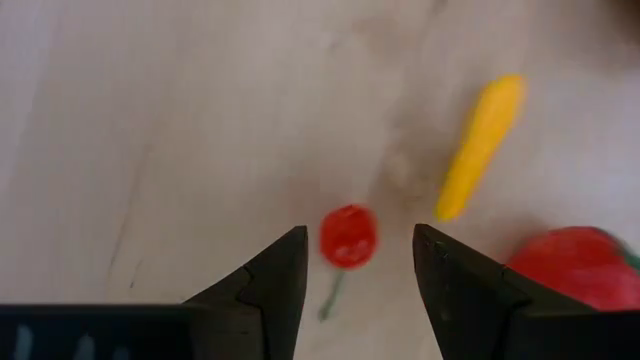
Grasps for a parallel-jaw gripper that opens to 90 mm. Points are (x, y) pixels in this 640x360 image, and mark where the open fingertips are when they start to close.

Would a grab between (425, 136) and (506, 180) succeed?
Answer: Yes

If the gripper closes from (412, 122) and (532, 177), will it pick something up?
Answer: Yes

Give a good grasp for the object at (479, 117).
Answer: [[436, 130], [512, 165]]

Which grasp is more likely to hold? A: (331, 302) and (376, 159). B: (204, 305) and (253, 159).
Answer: A

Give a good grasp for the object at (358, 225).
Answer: [[291, 229], [394, 229]]

